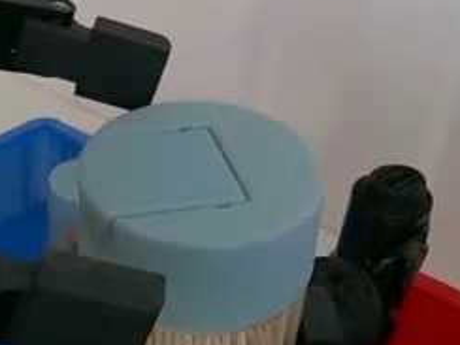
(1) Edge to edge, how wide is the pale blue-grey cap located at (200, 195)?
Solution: The breadth of the pale blue-grey cap located at (200, 195) is about 4 cm.
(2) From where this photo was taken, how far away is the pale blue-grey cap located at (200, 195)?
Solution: From the viewpoint of this photo, the pale blue-grey cap located at (200, 195) is 11 cm away.
